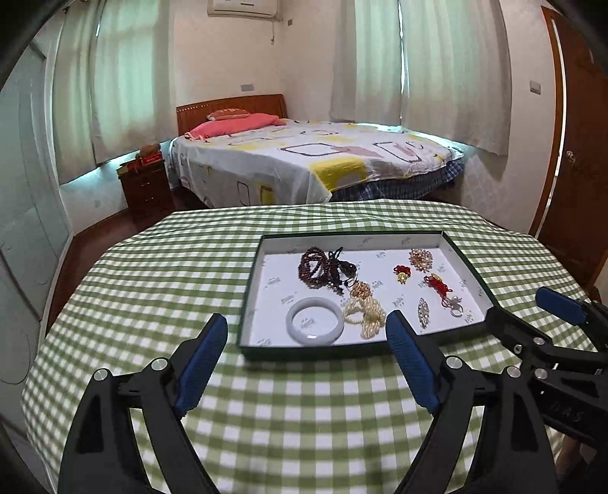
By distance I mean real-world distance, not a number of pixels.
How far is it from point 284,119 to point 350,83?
1.119m

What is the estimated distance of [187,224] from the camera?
53.6cm

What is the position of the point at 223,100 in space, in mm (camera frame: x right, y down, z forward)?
(-933, -1722, 2067)

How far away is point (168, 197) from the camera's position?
6.171ft

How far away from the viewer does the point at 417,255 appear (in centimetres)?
37.1

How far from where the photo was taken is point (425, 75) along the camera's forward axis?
1.196 metres

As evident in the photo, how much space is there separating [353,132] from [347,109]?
27.13 inches

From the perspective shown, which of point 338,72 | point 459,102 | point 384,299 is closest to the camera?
point 384,299

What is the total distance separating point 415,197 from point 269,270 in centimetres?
101.3

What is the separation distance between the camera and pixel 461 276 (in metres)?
0.324

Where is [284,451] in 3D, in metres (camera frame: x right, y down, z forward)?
(-0.021, 0.179, 0.154)

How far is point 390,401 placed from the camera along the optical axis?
19.1 cm

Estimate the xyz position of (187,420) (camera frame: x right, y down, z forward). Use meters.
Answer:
(-0.123, 0.171, 0.169)

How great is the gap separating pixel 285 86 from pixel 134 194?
220.7 cm

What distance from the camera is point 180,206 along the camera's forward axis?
6.321ft

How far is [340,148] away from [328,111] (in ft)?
5.593

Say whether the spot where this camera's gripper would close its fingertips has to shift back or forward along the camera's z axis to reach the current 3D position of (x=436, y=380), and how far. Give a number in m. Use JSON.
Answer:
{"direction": "back", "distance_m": 0.064}

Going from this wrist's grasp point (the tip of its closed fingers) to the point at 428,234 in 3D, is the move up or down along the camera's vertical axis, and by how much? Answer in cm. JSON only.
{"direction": "up", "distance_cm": 7.1}

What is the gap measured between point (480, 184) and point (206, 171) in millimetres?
1922

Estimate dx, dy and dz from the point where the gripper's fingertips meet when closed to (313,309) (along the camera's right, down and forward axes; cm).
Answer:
(0.9, 3.7, 16.8)

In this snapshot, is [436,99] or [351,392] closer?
[351,392]

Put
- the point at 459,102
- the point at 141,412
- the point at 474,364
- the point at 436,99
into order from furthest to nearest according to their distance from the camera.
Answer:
the point at 436,99 > the point at 459,102 > the point at 474,364 > the point at 141,412

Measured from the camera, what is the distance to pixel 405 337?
0.094 meters

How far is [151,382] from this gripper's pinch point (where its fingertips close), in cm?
9.0

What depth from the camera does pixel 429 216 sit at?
0.561 metres

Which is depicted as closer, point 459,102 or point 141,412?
point 141,412

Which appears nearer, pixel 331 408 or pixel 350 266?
pixel 331 408
